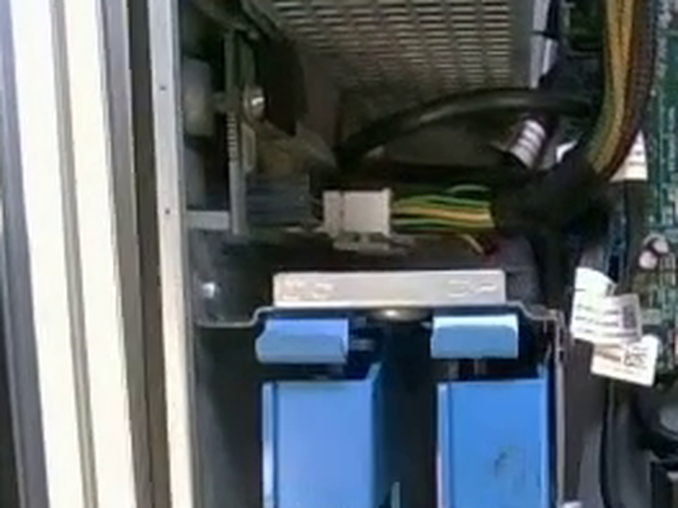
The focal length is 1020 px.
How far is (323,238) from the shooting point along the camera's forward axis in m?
0.251

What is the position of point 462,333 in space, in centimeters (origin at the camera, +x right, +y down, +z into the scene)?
(2.3, 1.5, 18.7)

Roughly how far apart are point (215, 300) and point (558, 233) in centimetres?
11.2

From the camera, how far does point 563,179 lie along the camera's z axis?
25.7 cm

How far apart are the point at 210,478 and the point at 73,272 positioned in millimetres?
195

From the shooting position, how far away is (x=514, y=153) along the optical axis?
33.0 cm

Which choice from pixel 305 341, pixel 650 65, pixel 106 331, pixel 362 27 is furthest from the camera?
pixel 106 331

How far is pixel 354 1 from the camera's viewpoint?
0.199 m

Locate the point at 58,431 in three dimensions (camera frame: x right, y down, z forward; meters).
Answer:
(-0.100, 0.065, 0.377)

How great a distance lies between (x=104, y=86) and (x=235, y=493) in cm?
20.4

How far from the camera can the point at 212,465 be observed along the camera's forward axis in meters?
0.200

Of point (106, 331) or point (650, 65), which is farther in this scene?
point (106, 331)

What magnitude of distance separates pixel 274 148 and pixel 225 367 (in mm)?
57

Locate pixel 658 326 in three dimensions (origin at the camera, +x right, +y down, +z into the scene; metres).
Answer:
(0.104, 0.023, 0.320)

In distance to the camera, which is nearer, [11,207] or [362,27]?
[362,27]

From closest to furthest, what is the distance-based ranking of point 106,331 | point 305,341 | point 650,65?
1. point 305,341
2. point 650,65
3. point 106,331

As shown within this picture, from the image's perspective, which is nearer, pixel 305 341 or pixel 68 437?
pixel 305 341

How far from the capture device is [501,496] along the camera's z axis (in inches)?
7.49

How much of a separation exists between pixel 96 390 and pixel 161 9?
0.701ft

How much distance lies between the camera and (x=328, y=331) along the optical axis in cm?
19.3

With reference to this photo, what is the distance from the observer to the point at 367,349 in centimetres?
21.1

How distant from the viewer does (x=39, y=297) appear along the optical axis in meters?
0.379
